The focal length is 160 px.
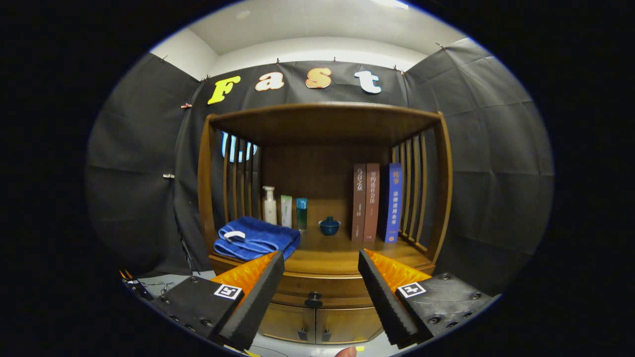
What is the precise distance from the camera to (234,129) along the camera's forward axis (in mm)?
378

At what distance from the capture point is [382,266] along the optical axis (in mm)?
106

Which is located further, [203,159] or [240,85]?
[240,85]

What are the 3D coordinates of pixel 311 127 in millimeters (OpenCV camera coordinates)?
(-26, -176, 406)

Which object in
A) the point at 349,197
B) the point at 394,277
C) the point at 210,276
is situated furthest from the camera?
the point at 210,276

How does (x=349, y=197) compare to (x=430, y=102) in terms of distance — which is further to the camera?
(x=430, y=102)

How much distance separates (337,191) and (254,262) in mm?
525

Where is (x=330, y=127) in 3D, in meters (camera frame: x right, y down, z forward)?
(0.024, -0.176, 0.409)

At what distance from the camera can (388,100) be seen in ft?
3.203

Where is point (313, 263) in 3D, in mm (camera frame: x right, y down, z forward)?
(-18, 205, 330)

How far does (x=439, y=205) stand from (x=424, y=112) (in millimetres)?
231

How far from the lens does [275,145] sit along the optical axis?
614 millimetres

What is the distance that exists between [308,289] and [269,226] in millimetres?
217

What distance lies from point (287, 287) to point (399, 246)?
0.323 metres

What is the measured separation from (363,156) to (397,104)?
0.776 m

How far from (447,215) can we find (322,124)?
15.05 inches

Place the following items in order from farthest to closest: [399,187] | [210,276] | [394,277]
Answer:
[210,276] > [399,187] > [394,277]

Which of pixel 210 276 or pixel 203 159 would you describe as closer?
pixel 203 159

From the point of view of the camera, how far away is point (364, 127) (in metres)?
0.390

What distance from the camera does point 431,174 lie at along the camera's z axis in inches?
32.15

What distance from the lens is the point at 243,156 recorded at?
1.600 ft

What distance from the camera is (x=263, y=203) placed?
63.3 cm

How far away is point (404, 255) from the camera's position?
336 millimetres
